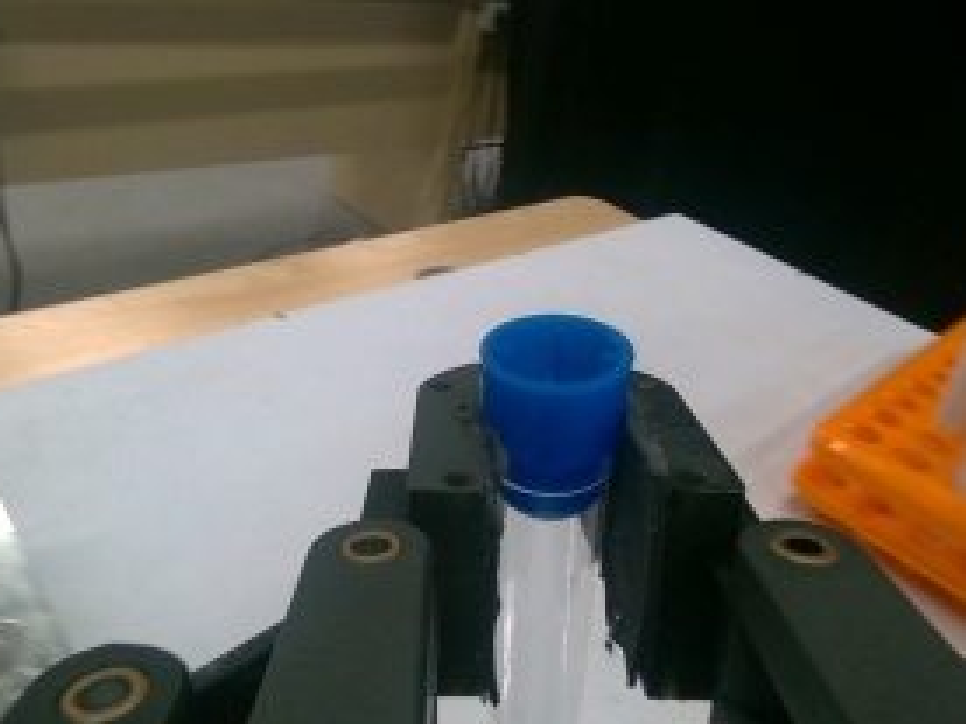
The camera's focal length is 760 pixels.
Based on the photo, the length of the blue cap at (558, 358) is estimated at 2.6 cm.
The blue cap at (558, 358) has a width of 1.7 cm.
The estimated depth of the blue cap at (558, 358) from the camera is 10.0 cm.
